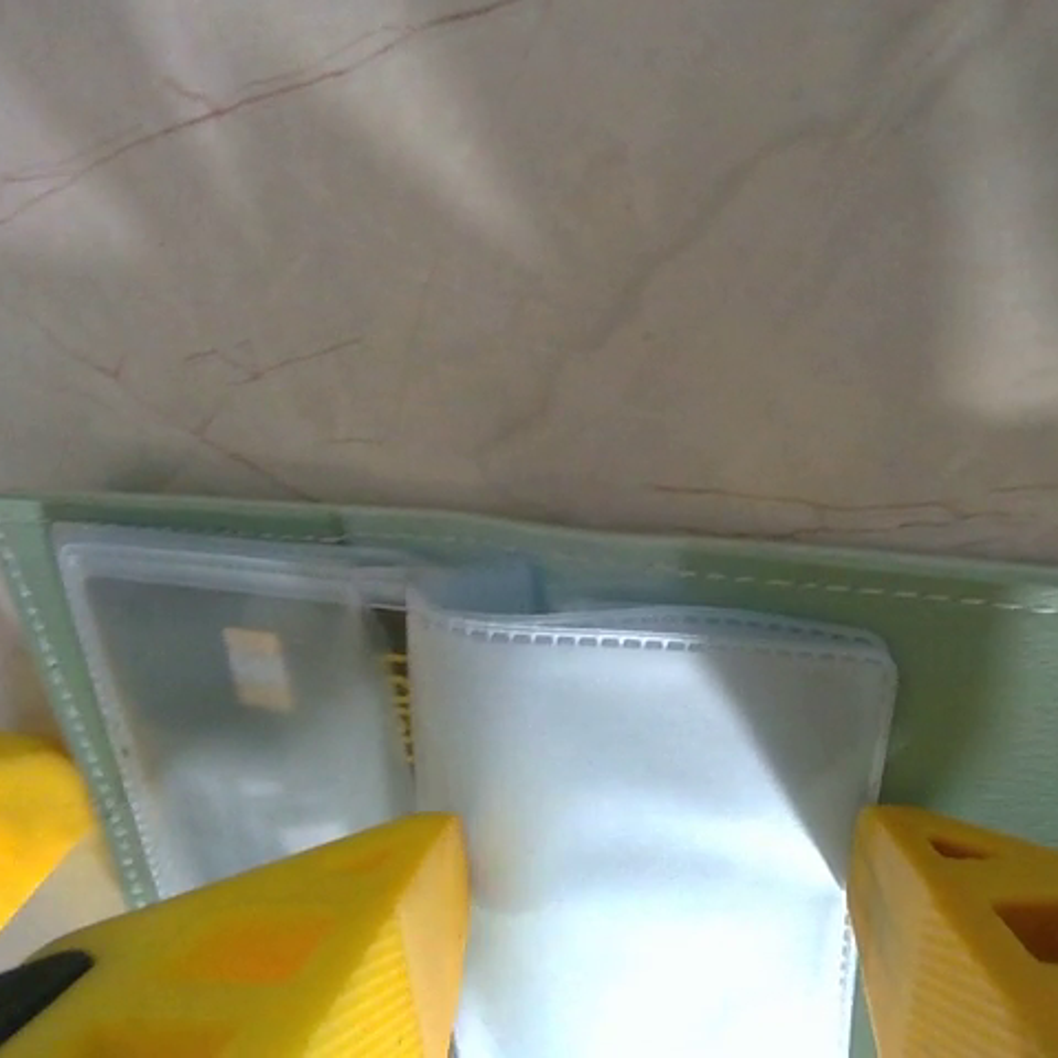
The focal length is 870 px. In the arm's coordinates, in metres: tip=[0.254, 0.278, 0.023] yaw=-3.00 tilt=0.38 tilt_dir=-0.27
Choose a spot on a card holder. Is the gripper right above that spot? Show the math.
Card holder: pixel (660, 772)
Going straight down, the gripper lands at: (656, 858)
Offset right in the image ≈ 0.001 m
Offset up in the image ≈ 0.011 m
Image right, in the arm's axes = (cos(yaw), sin(yaw)) = (cos(-3.00), sin(-3.00)) = (-0.990, -0.141)
Image up, in the arm's axes = (-sin(yaw), cos(yaw)) = (0.141, -0.990)
Move = offset right * image right + offset up * image up = 0.001 * (-0.990, -0.141) + 0.011 * (0.141, -0.990) = (0.001, -0.011) m
New position = tip + move = (0.254, 0.278) + (0.001, -0.011) = (0.255, 0.267) m
Distance to move = sqrt(0.001^2 + (-0.011)^2) = 0.011 m
Lined up (within 0.02 m)? 0.011 < 0.02, so yes
